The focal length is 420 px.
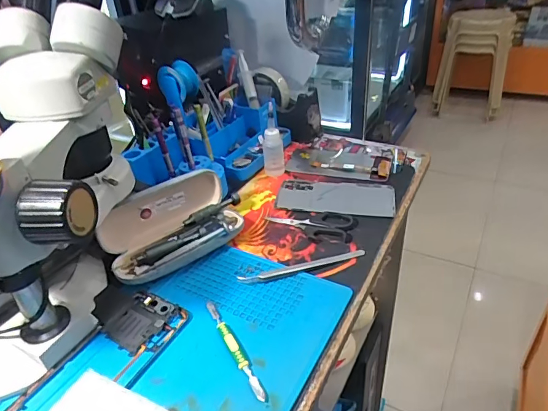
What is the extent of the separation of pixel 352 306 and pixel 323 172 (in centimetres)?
25.1

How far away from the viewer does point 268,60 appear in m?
0.732

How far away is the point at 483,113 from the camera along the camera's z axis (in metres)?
2.521

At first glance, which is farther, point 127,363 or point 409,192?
point 409,192

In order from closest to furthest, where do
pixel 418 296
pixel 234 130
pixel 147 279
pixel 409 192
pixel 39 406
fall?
pixel 39 406 < pixel 147 279 < pixel 409 192 < pixel 234 130 < pixel 418 296

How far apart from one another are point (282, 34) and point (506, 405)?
1.034 meters

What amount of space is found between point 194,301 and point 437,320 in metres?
1.063

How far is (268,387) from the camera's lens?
360 mm

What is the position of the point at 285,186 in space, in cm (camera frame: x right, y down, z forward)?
(1.6, -2.8, 60.7)

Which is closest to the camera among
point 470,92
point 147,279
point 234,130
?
point 147,279

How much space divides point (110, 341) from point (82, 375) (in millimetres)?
38

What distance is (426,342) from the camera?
49.33 inches

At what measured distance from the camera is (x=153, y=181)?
587 millimetres

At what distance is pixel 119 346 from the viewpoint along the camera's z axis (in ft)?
1.310

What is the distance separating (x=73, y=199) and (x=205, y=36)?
41.2 centimetres

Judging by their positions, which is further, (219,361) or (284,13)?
(284,13)

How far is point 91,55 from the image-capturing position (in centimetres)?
39.1

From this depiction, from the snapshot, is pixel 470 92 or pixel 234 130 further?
pixel 470 92

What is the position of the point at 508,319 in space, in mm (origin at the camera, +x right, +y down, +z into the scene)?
(772, 375, 1388)

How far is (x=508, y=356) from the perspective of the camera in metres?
1.120

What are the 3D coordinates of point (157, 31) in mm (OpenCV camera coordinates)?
(-156, -234, 565)

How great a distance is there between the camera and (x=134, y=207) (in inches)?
19.54

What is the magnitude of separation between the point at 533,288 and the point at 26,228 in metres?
1.532
